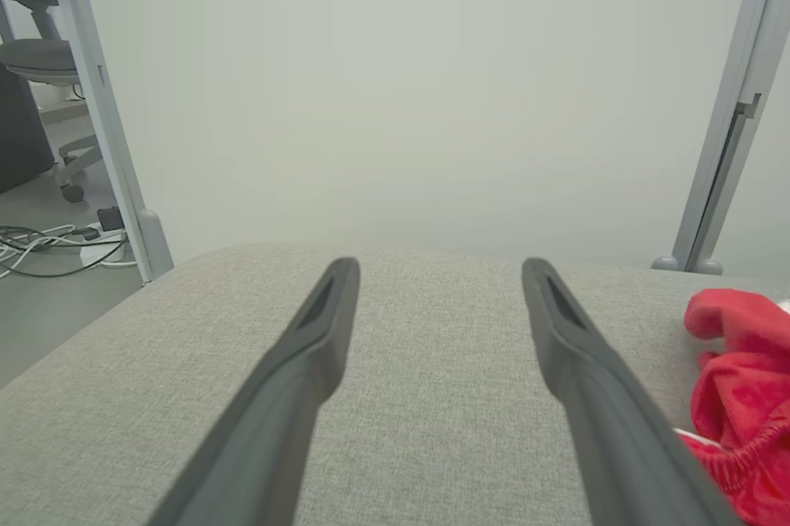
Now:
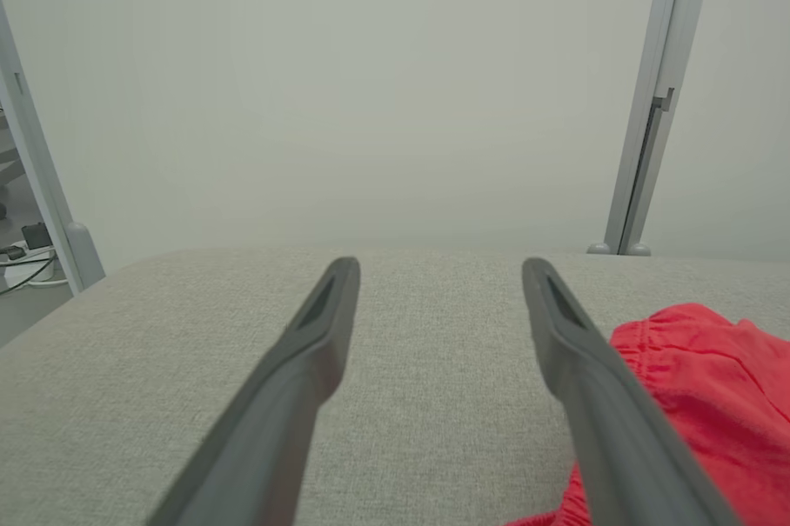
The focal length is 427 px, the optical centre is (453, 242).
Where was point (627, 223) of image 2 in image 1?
[699, 237]
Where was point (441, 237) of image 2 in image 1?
[498, 241]
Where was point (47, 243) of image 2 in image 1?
[119, 226]
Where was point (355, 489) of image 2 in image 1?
[428, 516]
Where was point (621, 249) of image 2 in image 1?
[690, 263]
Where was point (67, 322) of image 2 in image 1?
[141, 312]
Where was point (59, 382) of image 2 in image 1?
[134, 374]
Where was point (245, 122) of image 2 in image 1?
[311, 118]
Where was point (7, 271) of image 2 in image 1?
[82, 251]
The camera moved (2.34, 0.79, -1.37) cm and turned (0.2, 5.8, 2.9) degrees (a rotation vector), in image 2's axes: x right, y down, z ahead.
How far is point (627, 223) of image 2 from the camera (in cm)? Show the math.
Match in image 1: (699, 237)
Lens distortion: small
Without the rotation = (699, 237) rotated by (-0.2, -5.8, -2.9) degrees = (644, 228)
Shift in x = 644 − 627 = 17 px
Pixels from centre = 644 − 453 = 191 px
Depth = (focal length × move right − pixels from centre × move ahead) ÷ shift = (427 × 2.34 − 191 × (-1.37)) ÷ 17 = (999.18 − (-261.67)) ÷ 17 = 1260.85 ÷ 17 = 74.2 cm
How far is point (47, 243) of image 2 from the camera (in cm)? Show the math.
Match in image 1: (119, 226)
Lens distortion: too large to triangulate
Depth ≈ 111.2 cm
